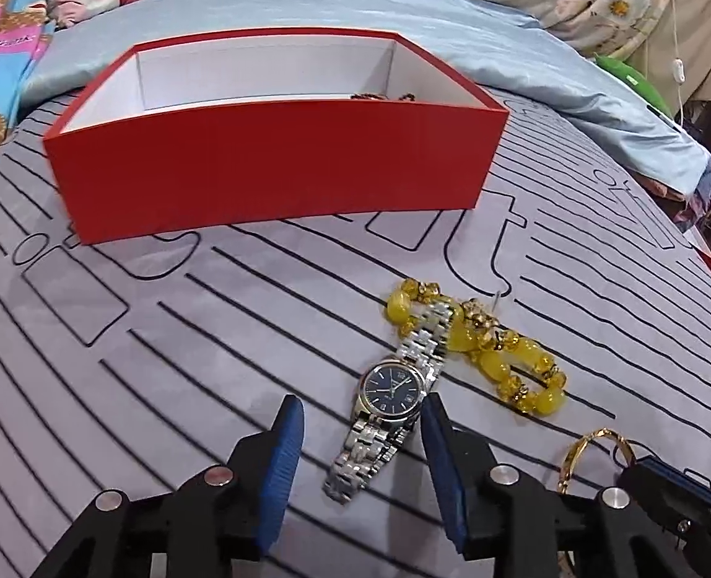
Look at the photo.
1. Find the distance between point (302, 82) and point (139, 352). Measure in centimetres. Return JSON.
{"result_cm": 26.6}
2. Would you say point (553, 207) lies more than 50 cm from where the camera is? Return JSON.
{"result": false}
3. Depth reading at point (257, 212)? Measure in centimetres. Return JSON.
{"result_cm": 18.3}
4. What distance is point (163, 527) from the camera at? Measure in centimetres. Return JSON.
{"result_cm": 6.2}
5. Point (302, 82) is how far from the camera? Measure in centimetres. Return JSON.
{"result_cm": 29.7}
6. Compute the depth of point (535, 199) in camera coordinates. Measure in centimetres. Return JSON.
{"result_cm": 23.9}
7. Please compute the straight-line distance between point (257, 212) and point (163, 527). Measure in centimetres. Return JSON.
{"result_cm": 15.0}
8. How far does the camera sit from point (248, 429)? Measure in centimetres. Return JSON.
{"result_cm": 12.1}
